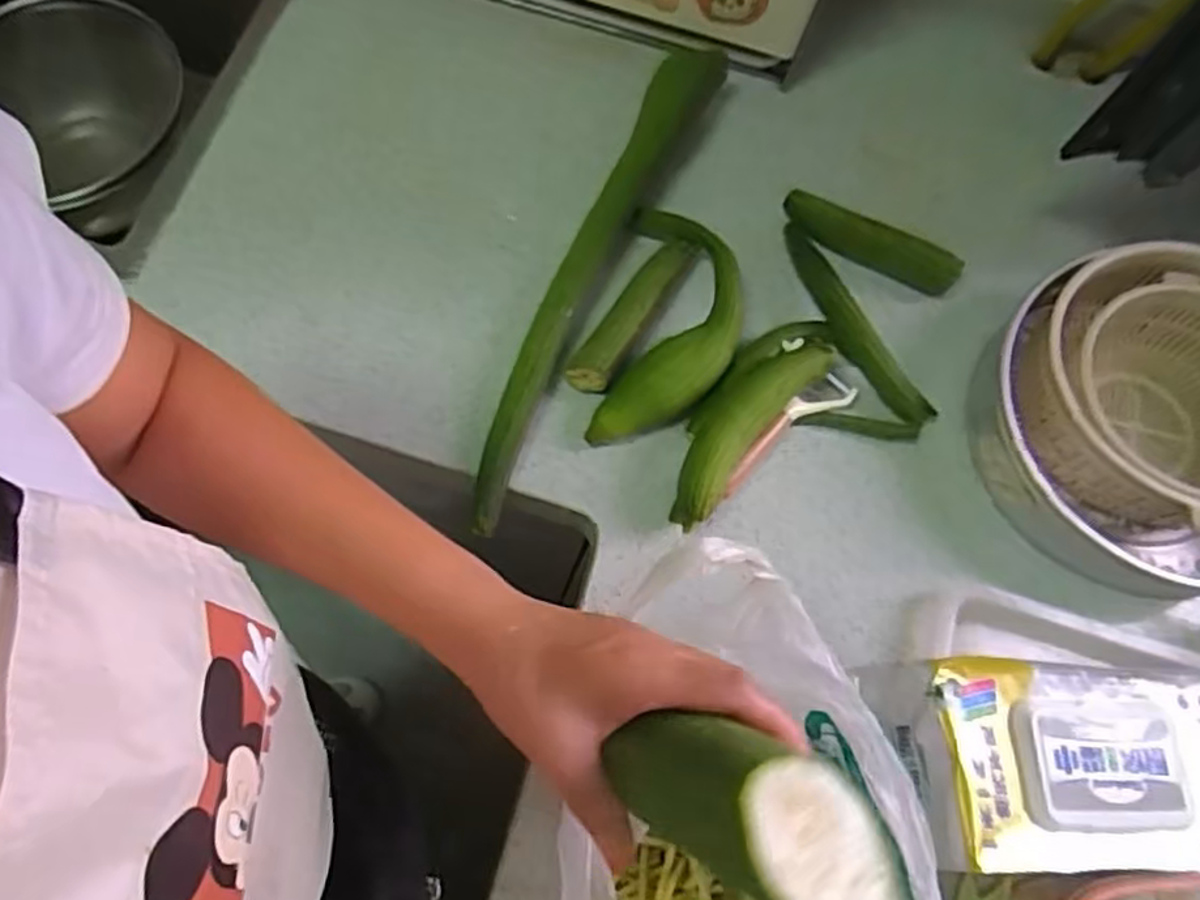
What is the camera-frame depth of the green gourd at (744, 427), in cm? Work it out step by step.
Opposite edges: (814, 342), (669, 520)
Real span parallel to the image plane: about 16.4 cm
Span in the image = sqrt((814 - 669)^2 + (520 - 342)^2) = 230 px
Focal length: about 820 px
Depth = focal length * real span / span in the image = 820 * 16.4 / 230 = 58.5 cm
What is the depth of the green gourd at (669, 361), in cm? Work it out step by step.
Opposite edges: (672, 212), (614, 443)
Real span parallel to the image plane: about 18.0 cm
Span in the image = sqrt((672 - 614)^2 + (443 - 212)^2) = 238 px
Depth = focal length * real span / span in the image = 820 * 18.0 / 238 = 62.0 cm
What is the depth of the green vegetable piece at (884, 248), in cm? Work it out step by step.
Opposite edges: (783, 200), (960, 278)
Real span parallel to the image plane: about 15.3 cm
Span in the image = sqrt((960 - 783)^2 + (278 - 200)^2) = 193 px
Depth = focal length * real span / span in the image = 820 * 15.3 / 193 = 65.0 cm
